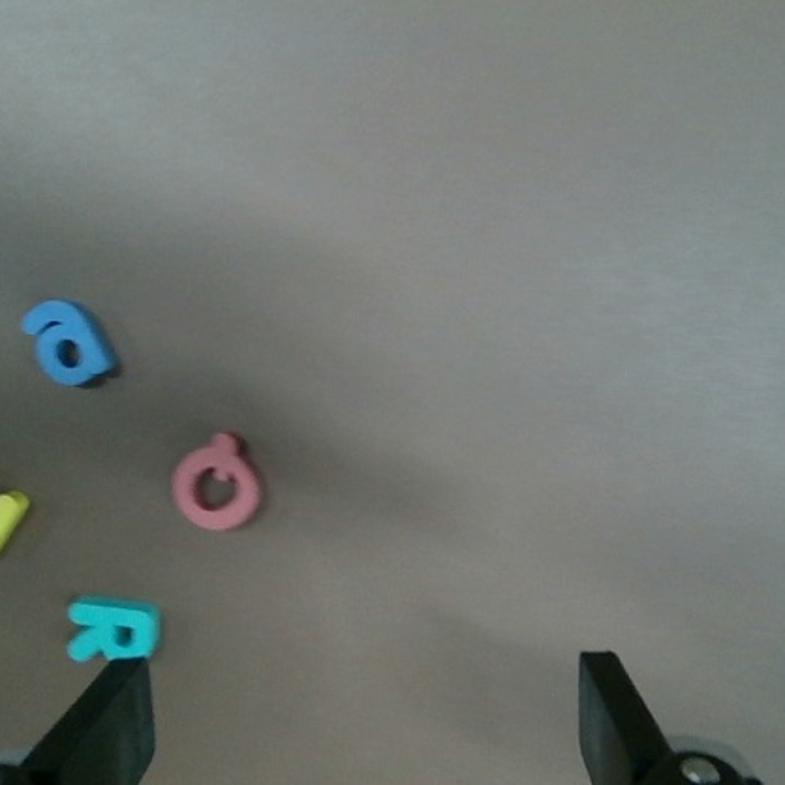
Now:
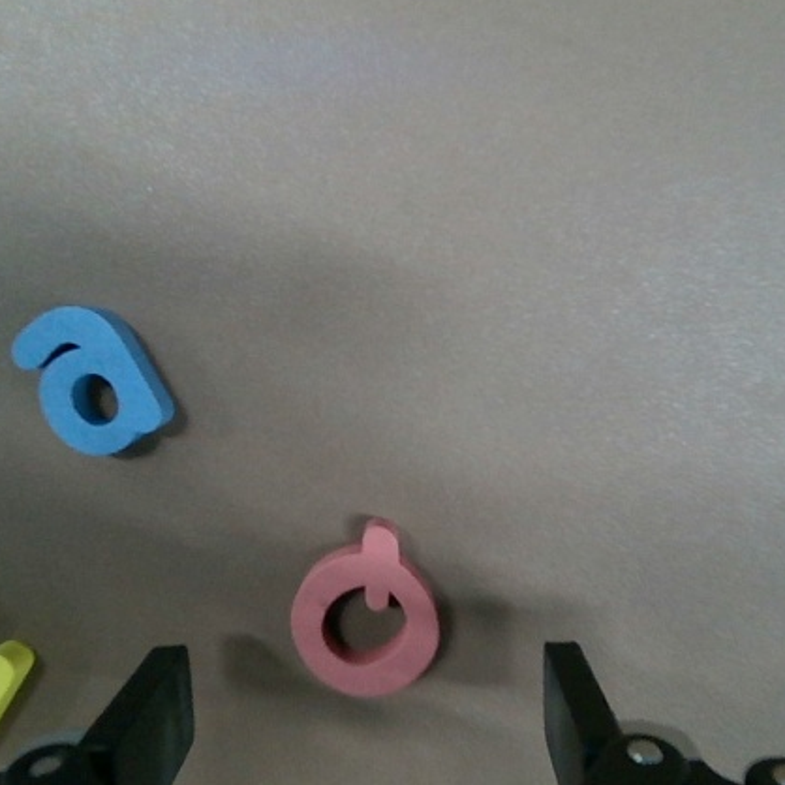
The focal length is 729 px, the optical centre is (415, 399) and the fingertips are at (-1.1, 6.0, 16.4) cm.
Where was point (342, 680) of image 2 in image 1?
[202, 520]
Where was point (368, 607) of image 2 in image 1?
[217, 479]
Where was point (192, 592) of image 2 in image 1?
[119, 467]
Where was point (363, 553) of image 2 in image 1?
[215, 449]
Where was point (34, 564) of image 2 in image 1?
[30, 445]
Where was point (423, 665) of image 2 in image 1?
[250, 514]
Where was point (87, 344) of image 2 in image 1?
[66, 322]
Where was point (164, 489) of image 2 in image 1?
[106, 407]
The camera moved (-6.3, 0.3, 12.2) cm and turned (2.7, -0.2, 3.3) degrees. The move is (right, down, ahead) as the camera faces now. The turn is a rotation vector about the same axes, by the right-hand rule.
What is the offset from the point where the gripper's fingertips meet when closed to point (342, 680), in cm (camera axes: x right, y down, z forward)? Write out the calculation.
In image 1: (202, 520)
Lens distortion: small
With the camera's turn undone = (202, 520) rotated by (-2.7, 0.2, -3.3) degrees = (211, 568)
Parallax in x = 211 - 342 = -131 px
Pixels from centre = 211 - 415 = -204 px
Depth = (focal length × move right - pixels from centre × move ahead) / parallax = (729 × (-6.3) - (-204) × 12.2) / (-131) = (-4592.7 - (-2488.8)) / (-131) = -2103.9 / (-131) = 16.1 cm
Right of the camera = (x - centre x) × depth / focal length = (342 - 415) × 16.1 / 729 = -1.6 cm
Down from the camera = (y - centre y) × depth / focal length = (680 - 399) × 16.1 / 729 = 6.2 cm
Offset = (right, down, depth) - fingertips = (-1.6, 6.2, 16.1) - (-1.1, 6.0, 16.4) = (-0.5, 0.2, -0.3) cm
Would closing now pinch that exact spot? yes
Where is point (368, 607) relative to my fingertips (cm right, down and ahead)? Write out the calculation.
In image 1: (217, 479)
Lens distortion: small
With the camera's turn undone = (217, 479) rotated by (-2.7, 0.2, -3.3) degrees = (224, 525)
Parallax in x = 224 - 368 = -144 px
Pixels from centre = 224 - 415 = -191 px
Depth = (focal length × move right - pixels from centre × move ahead) / parallax = (729 × (-6.3) - (-191) × 12.2) / (-144) = (-4592.7 - (-2330.2)) / (-144) = -2262.5 / (-144) = 15.7 cm
Right of the camera = (x - centre x) × depth / focal length = (368 - 415) × 15.7 / 729 = -1.0 cm
Down from the camera = (y - centre y) × depth / focal length = (607 - 399) × 15.7 / 729 = 4.5 cm
Offset = (right, down, depth) - fingertips = (-1.0, 4.5, 15.7) - (-1.1, 6.0, 16.4) = (0.1, -1.5, -0.7) cm
Would closing now pinch that exact spot? maybe
